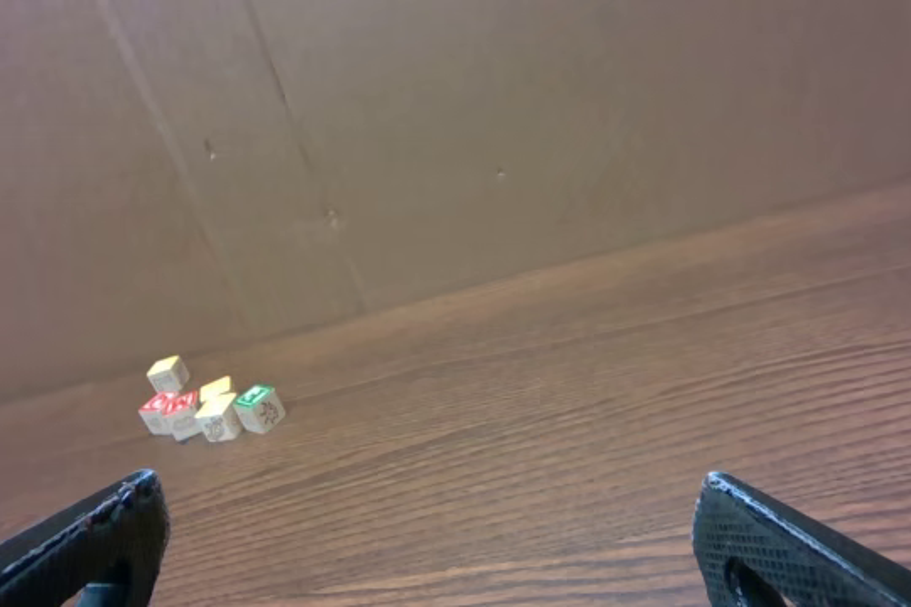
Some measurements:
Question: left or right of the jaws: the block seen at (x=257, y=405)
Answer: Left

Question: Give me the depth of the block seen at (x=257, y=405).
Answer: Approx. 47.9cm

